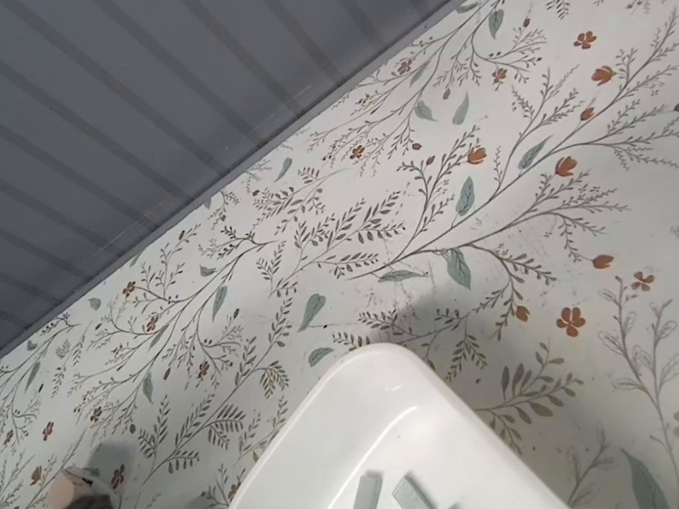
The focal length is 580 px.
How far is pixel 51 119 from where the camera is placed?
59.5 cm

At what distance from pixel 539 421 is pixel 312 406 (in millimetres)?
129

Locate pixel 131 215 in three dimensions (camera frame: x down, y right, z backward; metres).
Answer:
(-0.046, -0.238, -0.703)

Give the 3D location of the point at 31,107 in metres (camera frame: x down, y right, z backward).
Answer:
(-0.136, -0.294, -0.584)

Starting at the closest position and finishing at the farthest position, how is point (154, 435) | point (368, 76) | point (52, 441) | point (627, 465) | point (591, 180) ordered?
point (627, 465), point (591, 180), point (154, 435), point (368, 76), point (52, 441)

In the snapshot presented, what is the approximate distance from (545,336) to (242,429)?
24.3 centimetres

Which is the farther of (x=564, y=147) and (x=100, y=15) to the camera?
(x=100, y=15)

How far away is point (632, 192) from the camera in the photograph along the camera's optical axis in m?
0.34

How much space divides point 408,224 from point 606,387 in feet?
0.62

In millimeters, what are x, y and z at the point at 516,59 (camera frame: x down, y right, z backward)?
(-151, 146, -450)

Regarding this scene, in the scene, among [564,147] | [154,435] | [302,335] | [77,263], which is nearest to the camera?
[564,147]

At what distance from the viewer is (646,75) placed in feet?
1.21

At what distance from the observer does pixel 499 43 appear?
1.544 ft

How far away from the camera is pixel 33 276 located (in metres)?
0.74

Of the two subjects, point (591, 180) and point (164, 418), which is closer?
point (591, 180)

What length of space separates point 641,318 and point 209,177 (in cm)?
50.1

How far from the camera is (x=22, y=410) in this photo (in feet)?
2.21

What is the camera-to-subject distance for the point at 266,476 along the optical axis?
350 millimetres

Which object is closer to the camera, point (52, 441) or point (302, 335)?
point (302, 335)

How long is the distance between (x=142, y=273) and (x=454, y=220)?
37.8 centimetres

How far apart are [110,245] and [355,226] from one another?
14.82 inches

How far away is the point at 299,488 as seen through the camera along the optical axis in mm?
363

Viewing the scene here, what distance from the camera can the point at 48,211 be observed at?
676 mm
